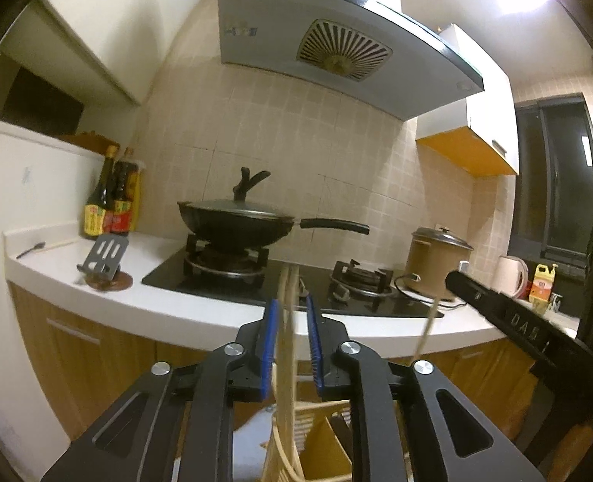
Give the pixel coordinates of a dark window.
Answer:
[556, 178]

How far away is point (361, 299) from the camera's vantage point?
1.877 feet

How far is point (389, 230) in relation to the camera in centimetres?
102.9

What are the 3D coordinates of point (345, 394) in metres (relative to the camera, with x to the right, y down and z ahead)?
(0.016, 0.051, 0.066)

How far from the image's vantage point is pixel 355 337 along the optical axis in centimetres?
36.6

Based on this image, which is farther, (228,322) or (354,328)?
(354,328)

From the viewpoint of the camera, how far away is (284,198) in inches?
35.63

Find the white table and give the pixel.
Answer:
(201, 309)

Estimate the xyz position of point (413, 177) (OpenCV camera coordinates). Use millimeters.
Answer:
(565, -310, 1023)

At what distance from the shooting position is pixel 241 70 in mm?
783

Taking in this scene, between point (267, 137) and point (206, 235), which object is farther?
point (267, 137)

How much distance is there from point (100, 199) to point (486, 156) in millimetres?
1531

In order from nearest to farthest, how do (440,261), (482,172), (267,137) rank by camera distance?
1. (440,261)
2. (267,137)
3. (482,172)

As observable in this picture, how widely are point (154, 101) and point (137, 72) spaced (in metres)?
0.172

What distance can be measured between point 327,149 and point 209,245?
0.609 m

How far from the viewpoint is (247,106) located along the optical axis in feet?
2.679

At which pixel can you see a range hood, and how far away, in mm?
[332, 46], 601 mm

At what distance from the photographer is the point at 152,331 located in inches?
11.26

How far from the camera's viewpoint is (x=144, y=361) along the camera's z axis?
297mm

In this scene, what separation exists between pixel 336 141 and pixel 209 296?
799 mm
